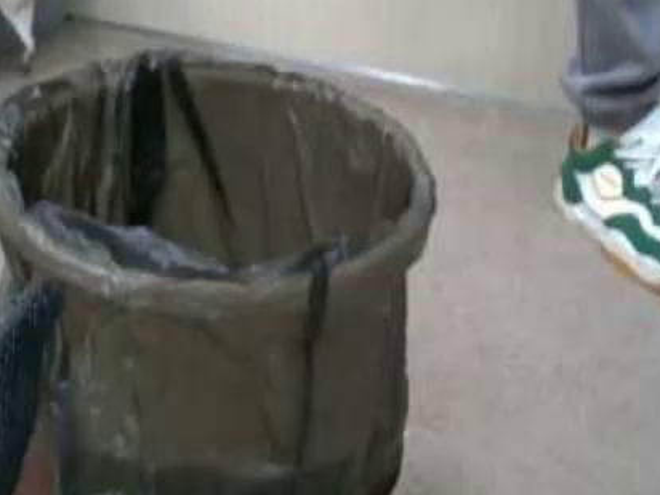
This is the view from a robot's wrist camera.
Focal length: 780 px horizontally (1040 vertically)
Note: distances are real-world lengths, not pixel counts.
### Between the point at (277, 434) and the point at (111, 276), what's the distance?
0.097 m

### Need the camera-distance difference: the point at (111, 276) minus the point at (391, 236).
-0.053 m

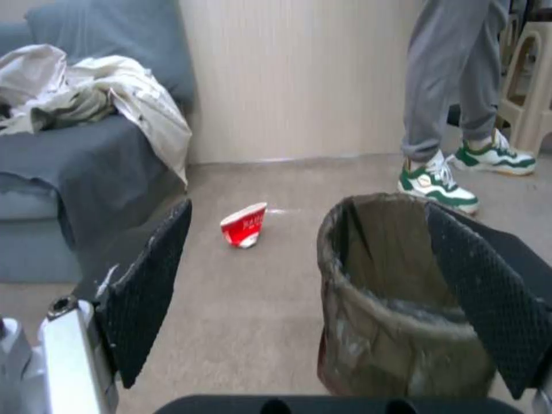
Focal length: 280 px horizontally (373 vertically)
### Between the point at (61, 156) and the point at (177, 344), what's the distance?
0.469 m

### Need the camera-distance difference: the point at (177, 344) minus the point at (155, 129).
-0.391 m

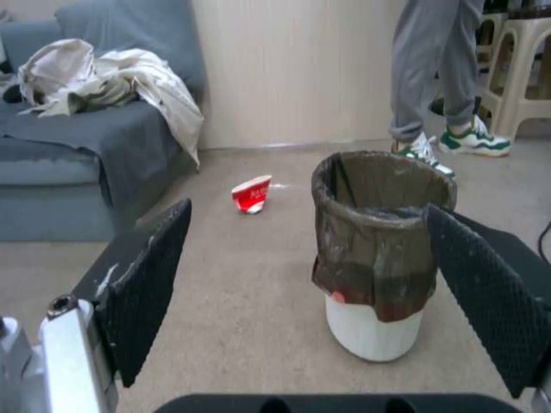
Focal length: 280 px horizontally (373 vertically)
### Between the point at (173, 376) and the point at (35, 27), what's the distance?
1.484 m

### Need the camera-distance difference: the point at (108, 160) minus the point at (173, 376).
0.292 m

